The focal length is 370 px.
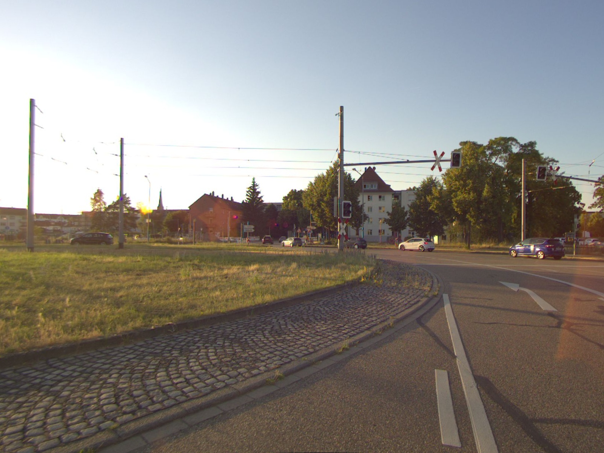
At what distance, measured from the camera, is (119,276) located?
930 cm

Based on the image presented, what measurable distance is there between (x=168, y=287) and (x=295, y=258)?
7.34 m

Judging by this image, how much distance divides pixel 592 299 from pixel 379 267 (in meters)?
6.46

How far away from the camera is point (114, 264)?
1171 centimetres

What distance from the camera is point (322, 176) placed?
54.2 m

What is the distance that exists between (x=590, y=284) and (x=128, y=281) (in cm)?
1245

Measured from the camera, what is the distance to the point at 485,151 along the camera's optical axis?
43.2 metres

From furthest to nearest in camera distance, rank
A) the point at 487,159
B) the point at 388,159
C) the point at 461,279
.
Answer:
the point at 487,159, the point at 388,159, the point at 461,279

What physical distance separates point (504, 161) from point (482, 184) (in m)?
7.55

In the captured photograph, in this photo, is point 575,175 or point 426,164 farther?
point 575,175

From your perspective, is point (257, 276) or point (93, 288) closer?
point (93, 288)

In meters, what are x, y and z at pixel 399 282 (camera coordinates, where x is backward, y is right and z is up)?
(-9.66, 2.58, -1.41)

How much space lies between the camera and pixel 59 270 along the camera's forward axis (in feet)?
33.4

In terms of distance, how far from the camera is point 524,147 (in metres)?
42.4

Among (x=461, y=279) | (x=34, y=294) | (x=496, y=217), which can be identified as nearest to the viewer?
(x=34, y=294)

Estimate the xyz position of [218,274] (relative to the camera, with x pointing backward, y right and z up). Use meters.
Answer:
(-9.87, -2.19, -1.21)

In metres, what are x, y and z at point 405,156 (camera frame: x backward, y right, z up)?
(-22.78, 6.44, 4.16)

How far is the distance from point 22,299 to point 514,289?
10.6 metres

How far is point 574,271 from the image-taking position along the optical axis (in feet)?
46.8

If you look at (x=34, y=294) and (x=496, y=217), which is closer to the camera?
(x=34, y=294)

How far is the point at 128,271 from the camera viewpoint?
10.5 metres

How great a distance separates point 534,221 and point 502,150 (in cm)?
1409

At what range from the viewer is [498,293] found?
867 cm
